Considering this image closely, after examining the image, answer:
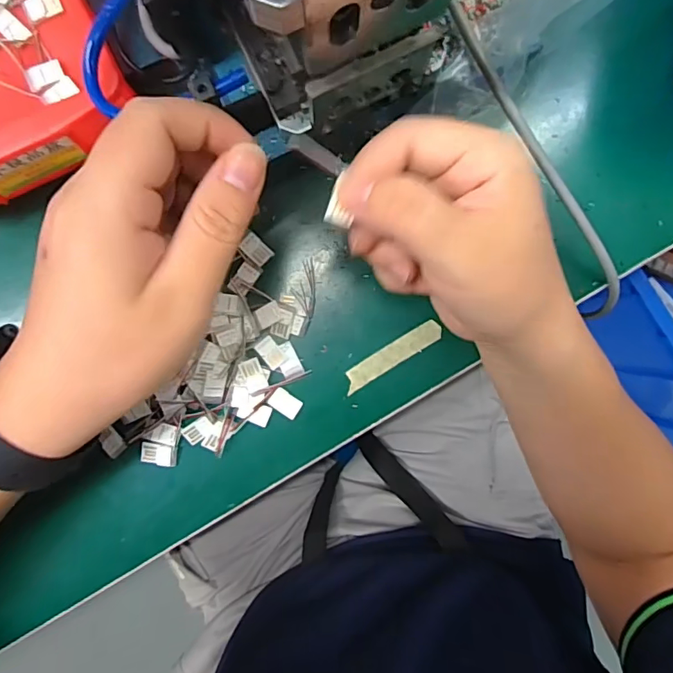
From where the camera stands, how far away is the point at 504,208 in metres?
0.19

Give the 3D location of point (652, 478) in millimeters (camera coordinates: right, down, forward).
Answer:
(185, 83, 292)

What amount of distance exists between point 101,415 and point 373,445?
1.206 feet

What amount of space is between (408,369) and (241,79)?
17.1 cm

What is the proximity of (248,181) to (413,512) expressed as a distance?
37.0 cm

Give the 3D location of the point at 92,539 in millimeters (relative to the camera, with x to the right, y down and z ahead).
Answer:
(-140, 116, 284)

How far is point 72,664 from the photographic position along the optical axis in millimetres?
1014

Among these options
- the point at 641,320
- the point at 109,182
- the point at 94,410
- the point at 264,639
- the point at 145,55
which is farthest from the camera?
the point at 641,320

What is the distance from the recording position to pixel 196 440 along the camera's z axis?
0.28 m

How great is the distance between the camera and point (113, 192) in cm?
16.5

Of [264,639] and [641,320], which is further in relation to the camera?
[641,320]

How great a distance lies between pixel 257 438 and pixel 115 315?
0.442 ft

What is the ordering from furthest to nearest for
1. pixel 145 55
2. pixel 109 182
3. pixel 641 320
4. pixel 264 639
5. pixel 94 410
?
pixel 641 320
pixel 264 639
pixel 145 55
pixel 94 410
pixel 109 182

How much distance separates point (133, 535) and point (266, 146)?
0.746ft

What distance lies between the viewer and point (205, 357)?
276mm

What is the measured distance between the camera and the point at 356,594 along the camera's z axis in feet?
1.27

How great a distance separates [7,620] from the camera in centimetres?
28.0

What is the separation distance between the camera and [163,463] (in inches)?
11.09

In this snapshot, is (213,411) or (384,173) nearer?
(384,173)

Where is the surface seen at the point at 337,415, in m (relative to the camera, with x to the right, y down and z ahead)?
(0.001, 0.046, 0.287)

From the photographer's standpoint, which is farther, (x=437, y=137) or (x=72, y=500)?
(x=72, y=500)

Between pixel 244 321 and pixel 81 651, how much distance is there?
111.1 centimetres

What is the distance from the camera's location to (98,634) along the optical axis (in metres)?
1.06
